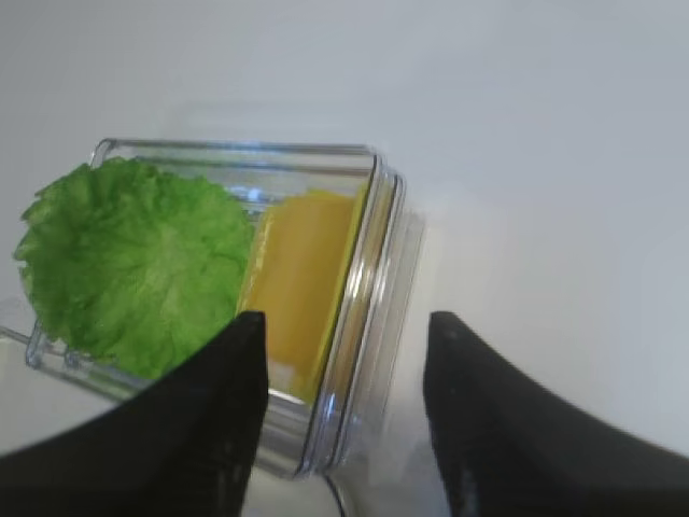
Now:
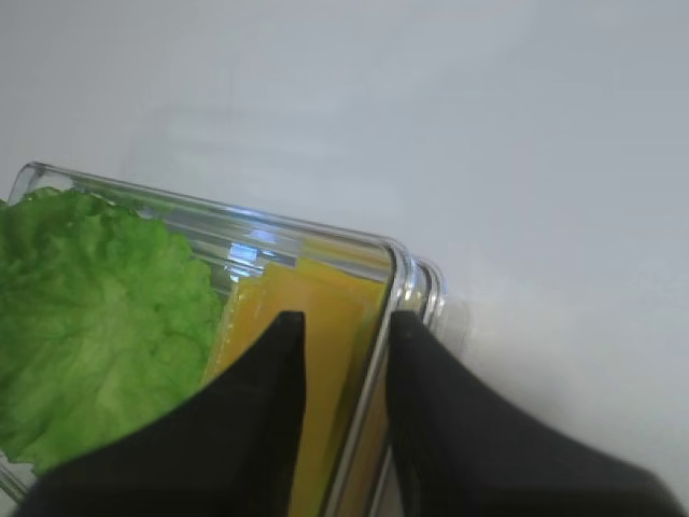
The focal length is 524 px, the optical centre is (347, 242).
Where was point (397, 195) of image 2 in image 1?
[375, 149]
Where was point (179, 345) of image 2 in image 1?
[222, 263]
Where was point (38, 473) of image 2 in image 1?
[119, 367]
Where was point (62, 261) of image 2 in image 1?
[129, 212]
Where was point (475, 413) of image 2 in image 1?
on the gripper
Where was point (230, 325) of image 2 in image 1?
[262, 240]
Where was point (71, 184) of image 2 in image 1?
[134, 152]
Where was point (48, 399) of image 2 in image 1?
[122, 314]
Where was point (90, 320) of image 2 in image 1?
[151, 255]
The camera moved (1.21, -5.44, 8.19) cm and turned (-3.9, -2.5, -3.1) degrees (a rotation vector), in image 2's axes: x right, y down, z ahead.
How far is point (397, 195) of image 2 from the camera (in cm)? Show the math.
Same point in image 1: (375, 149)
Lens distortion: small
With the camera's turn undone = (375, 149) rotated by (3.9, 2.5, 3.1) degrees = (405, 114)
Disparity in y = 114 - 195 = -81 px
Pixels from centre = 114 - 242 = -128 px
Depth = (focal length * move down - pixels from centre * move ahead) / disparity = (524 * (-5.44) - (-128) * 8.19) / (-81) = (-2850.56 - (-1048.32)) / (-81) = -1802.24 / (-81) = 22.2 cm
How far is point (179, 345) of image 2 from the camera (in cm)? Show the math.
Same point in image 1: (222, 263)
Lens distortion: small
With the camera's turn undone = (222, 263) rotated by (3.9, 2.5, 3.1) degrees = (246, 221)
Disparity in y = 221 - 345 = -124 px
Pixels from centre = 221 - 242 = -21 px
Depth = (focal length * move down - pixels from centre * move ahead) / disparity = (524 * (-5.44) - (-21) * 8.19) / (-124) = (-2850.56 - (-171.99)) / (-124) = -2678.57 / (-124) = 21.6 cm
